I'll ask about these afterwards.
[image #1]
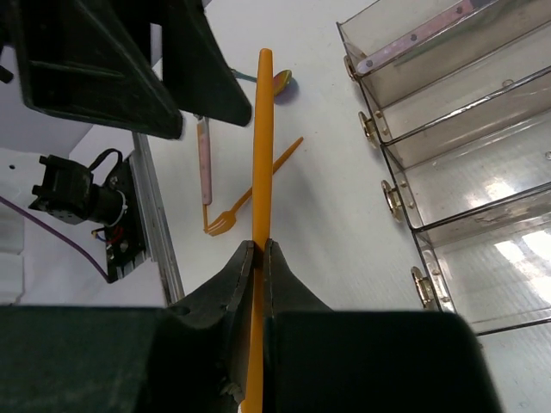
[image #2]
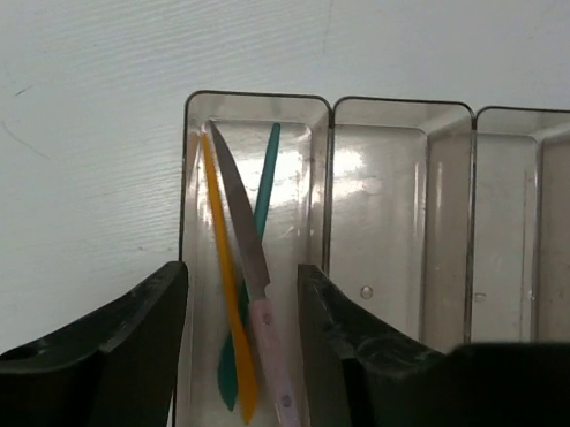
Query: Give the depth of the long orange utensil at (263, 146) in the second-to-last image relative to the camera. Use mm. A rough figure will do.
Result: In camera coordinates, the long orange utensil at (263, 146) in the second-to-last image has a depth of 140 millimeters.
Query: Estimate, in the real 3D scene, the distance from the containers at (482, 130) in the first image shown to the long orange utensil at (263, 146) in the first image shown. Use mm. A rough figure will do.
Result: Measured point to point, the containers at (482, 130) in the first image shown and the long orange utensil at (263, 146) in the first image shown are 250 millimeters apart.
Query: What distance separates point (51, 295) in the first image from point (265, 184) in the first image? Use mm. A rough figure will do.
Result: The distance of point (51, 295) in the first image from point (265, 184) in the first image is about 731 millimeters.
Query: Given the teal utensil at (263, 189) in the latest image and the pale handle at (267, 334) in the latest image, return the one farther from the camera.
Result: Of the teal utensil at (263, 189) in the latest image and the pale handle at (267, 334) in the latest image, the one with the larger depth is the teal utensil.
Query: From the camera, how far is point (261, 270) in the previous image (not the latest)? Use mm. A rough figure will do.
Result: Point (261, 270) in the previous image (not the latest) sits 106 millimeters from the camera.
